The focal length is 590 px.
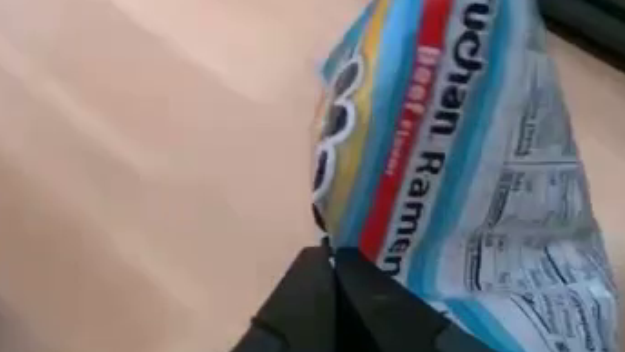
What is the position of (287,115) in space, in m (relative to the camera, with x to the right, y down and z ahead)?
(-0.011, -0.028, 0.269)

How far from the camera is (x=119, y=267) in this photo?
267mm

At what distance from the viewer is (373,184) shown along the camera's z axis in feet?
0.366

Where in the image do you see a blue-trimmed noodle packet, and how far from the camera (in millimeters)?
(476,144), 112 millimeters

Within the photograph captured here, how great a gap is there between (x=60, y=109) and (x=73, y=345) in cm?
11.4

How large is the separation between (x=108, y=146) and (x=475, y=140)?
21.2 cm

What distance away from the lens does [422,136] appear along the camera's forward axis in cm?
10.9

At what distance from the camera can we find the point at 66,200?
0.911ft

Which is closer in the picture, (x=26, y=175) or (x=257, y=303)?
(x=257, y=303)

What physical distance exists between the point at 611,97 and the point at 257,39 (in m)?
0.155

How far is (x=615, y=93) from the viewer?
24.8 cm

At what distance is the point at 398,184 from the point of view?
0.367 ft

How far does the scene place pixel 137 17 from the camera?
29.2cm

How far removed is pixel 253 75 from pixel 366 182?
0.175 m

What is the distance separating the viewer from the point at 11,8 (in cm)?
30.5

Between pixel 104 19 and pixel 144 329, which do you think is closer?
pixel 144 329

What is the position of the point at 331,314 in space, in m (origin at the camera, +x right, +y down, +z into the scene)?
(0.002, 0.018, 0.079)
